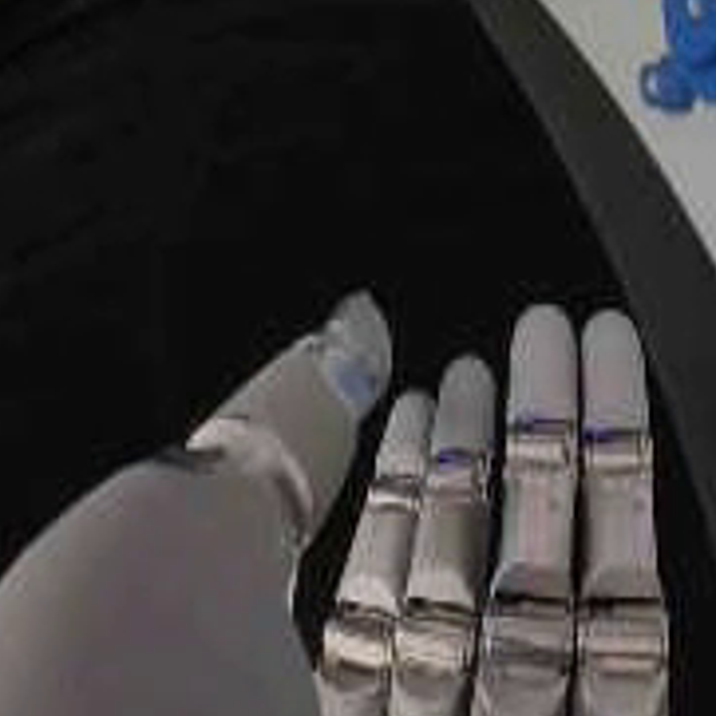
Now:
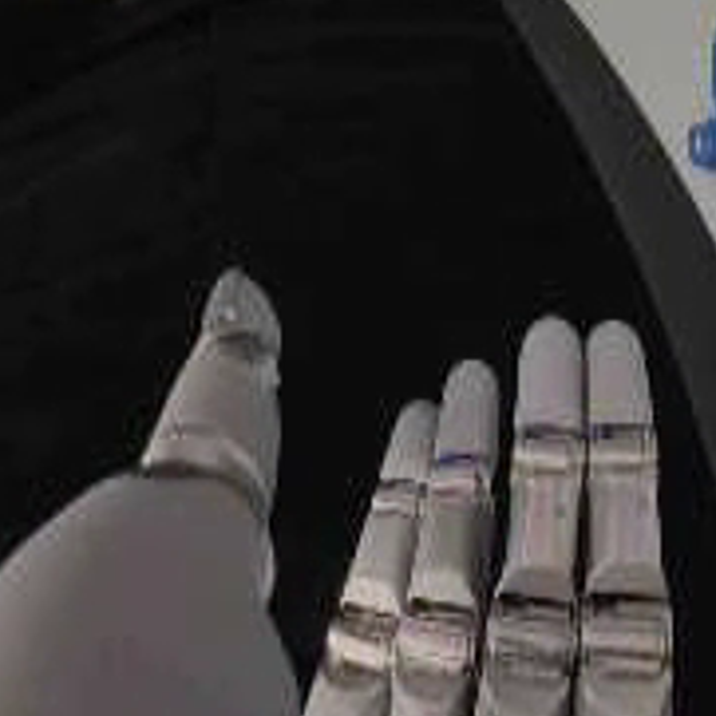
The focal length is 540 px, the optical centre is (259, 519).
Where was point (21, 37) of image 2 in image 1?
out of view
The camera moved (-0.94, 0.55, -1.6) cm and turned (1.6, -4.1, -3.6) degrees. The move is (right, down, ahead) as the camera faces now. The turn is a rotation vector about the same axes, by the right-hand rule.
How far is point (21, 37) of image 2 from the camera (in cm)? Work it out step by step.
In image 1: out of view, so can't triangulate
Depth ≈ 98.3 cm
